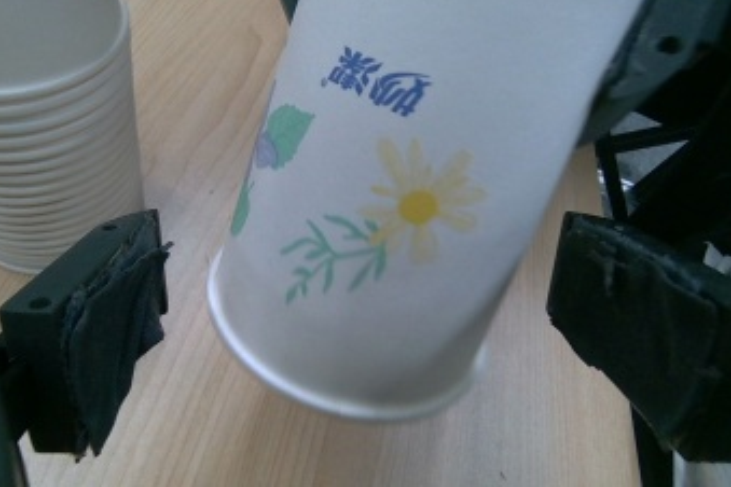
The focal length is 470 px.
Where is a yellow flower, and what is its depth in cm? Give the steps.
Location: (430, 197)
Endpoints: (371, 189), (473, 215)
Apparent span = √((473 − 371)² + (215 − 189)²) = 105 px
Actual span ≈ 1.8 cm
Distance = focal length × actual span ÷ apparent span = 470 × 1.8 ÷ 105 = 8.1 cm
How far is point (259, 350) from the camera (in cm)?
9.7
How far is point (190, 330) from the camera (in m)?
0.19
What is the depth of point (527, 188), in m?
0.08
